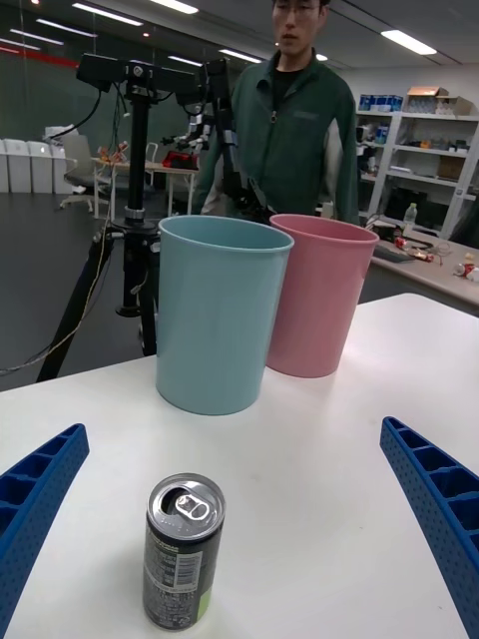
Q: In this picture, how far from the camera is the surface at 381,407? Report lengths in meters. No need to be exact. Just the number.
A: 0.57
Q: In this picture, how far from the camera is the surface at 270,457? Report lengths in meters. No need to be exact. Just the number.
A: 0.45
Q: In this picture, how far from the camera is the surface at 204,370? Report lengths in meters. No need to be exact. Just the number.
A: 0.47
Q: In this picture, how far from the camera is the surface at 220,249? Report lengths in meters. No need to be exact. Just the number.
A: 0.40
Q: In this picture, how far from the camera is the surface at 77,500? Report lengths in meters. No need to be exact. Just the number.
A: 0.37
